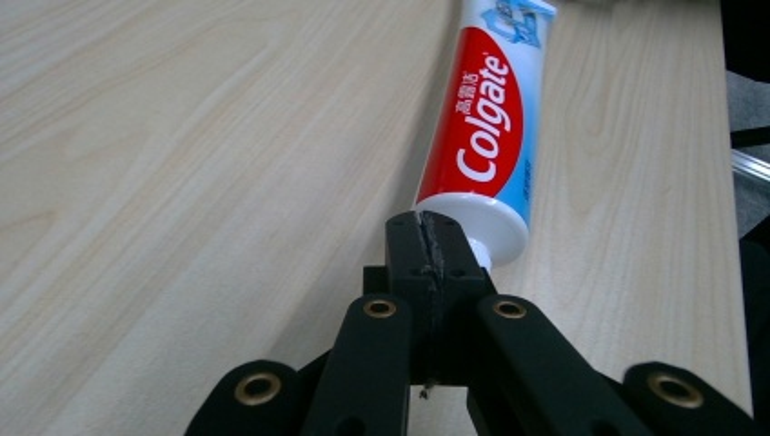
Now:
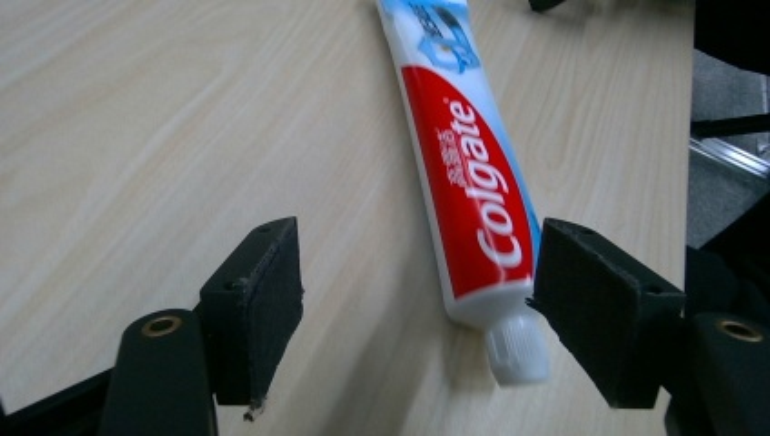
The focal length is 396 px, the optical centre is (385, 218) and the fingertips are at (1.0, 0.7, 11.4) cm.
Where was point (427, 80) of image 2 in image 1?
[477, 38]
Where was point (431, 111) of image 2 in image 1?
[467, 59]
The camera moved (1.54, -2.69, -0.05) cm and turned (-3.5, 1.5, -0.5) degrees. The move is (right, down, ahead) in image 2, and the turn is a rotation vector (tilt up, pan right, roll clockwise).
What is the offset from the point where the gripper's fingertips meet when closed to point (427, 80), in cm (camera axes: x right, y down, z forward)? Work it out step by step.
In image 1: (477, 38)
Lens distortion: small
Without the rotation = (477, 38) rotated by (3.5, -1.5, 0.5) degrees = (470, 10)
Parallax in y = 10 - 80 = -70 px
Pixels from centre = 10 - 218 = -208 px
Depth = (focal length * move down - pixels from centre * move ahead) / parallax = (396 * (-2.69) - (-208) * (-0.05)) / (-70) = (-1065.24 - 10.4) / (-70) = -1075.64 / (-70) = 15.4 cm
Right of the camera = (x - centre x) * depth / focal length = (427 - 385) * 15.4 / 396 = 1.6 cm
Down from the camera = (y - centre y) * depth / focal length = (80 - 218) * 15.4 / 396 = -5.4 cm
Offset = (right, down, depth) - fingertips = (1.6, -5.4, 15.4) - (1.0, 0.7, 11.4) = (0.6, -6.1, 4.0) cm
Would the fingertips close on that exact spot? no
